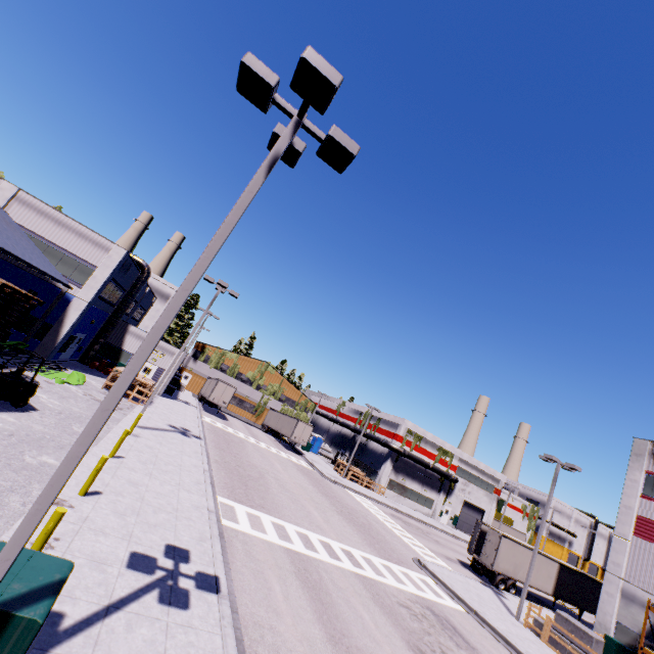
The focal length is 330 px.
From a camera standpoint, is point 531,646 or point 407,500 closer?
point 531,646

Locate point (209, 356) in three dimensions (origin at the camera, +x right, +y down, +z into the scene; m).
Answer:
(-19.80, 4.93, 55.34)

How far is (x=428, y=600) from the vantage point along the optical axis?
1642cm

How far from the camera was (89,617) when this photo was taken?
20.1 feet

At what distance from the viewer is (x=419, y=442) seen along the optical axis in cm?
4934

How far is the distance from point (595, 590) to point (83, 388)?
46078 millimetres

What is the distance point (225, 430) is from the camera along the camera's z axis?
34625 mm

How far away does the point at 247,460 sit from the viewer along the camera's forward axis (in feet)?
86.8

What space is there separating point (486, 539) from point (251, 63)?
3448 centimetres

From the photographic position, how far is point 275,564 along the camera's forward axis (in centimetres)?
1218

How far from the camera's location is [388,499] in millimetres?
44844

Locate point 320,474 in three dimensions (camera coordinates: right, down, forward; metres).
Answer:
(-0.76, 16.91, 37.44)

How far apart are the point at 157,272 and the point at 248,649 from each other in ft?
251

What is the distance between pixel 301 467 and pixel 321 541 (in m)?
19.9

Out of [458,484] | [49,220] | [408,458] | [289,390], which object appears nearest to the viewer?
[49,220]

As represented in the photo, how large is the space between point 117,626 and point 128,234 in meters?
80.0

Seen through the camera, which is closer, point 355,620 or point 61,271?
point 355,620

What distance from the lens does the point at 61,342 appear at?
80.9 feet

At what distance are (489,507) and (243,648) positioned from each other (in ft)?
193

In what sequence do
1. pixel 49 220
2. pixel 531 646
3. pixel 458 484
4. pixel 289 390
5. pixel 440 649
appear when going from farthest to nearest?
pixel 289 390
pixel 458 484
pixel 49 220
pixel 531 646
pixel 440 649

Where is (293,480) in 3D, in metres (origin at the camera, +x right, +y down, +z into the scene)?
(-2.81, 12.99, 27.62)

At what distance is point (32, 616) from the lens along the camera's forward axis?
4414mm

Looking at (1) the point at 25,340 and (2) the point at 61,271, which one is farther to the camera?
(2) the point at 61,271
